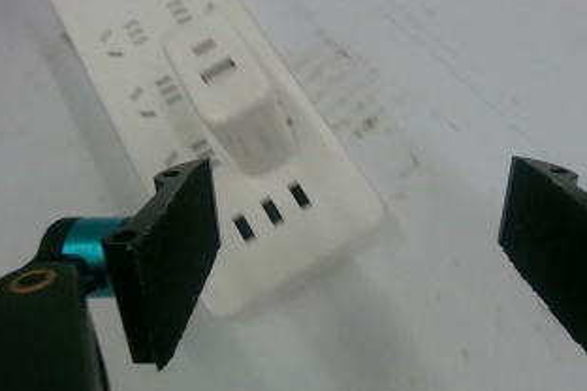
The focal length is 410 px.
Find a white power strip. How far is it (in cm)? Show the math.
Pixel: (281, 209)
Edge pixels: (131, 153), (288, 72)
Apparent size = √((288 - 131)² + (153 - 72)²) = 177 px
Actual size ≈ 8.4 cm
Depth = focal length × actual size / apparent size = 410 × 8.4 / 177 = 19.5 cm
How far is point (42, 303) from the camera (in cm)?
6.2
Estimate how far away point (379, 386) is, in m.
0.180
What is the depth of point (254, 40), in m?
0.209
